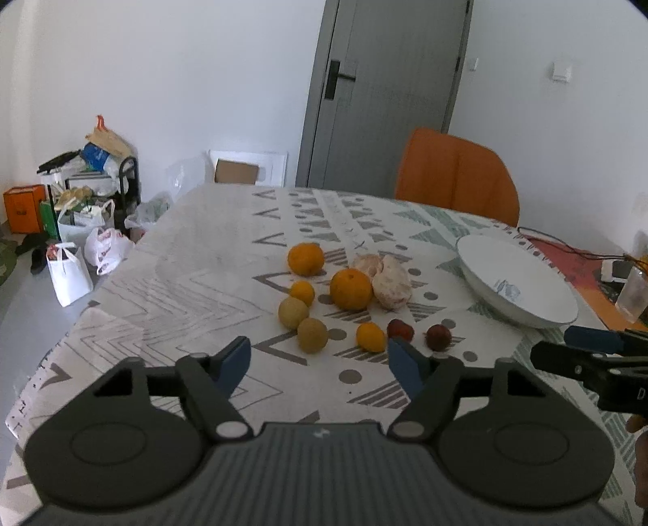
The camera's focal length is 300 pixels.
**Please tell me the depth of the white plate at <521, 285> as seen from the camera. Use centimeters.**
38.0 centimeters

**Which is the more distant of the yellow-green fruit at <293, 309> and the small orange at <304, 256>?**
the small orange

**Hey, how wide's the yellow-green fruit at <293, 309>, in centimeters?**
2.5 centimeters

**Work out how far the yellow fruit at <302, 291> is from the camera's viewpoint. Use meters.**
0.275 meters

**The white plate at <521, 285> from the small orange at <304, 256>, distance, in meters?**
0.324 meters

